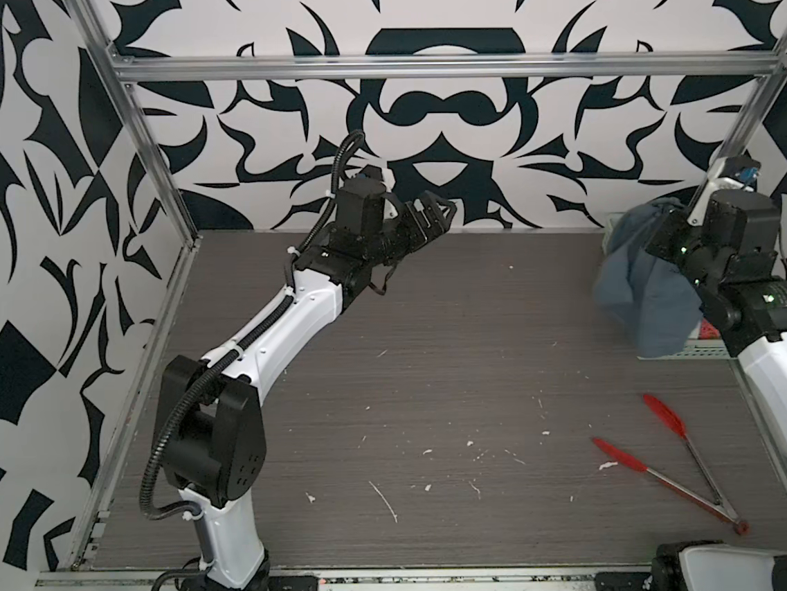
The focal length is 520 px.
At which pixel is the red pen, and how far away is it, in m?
(668, 417), 0.927 m
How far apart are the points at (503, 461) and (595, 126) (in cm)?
68.6
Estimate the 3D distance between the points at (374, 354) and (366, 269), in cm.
38.2
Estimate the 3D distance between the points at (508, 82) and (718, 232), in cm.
58.5
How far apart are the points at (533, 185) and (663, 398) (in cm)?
53.0
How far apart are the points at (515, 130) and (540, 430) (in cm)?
59.7
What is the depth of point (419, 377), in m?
0.99
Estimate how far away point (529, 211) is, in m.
1.26
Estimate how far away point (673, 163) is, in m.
1.15
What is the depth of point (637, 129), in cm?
108.0
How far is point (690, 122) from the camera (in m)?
1.06
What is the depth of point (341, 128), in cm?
107.7
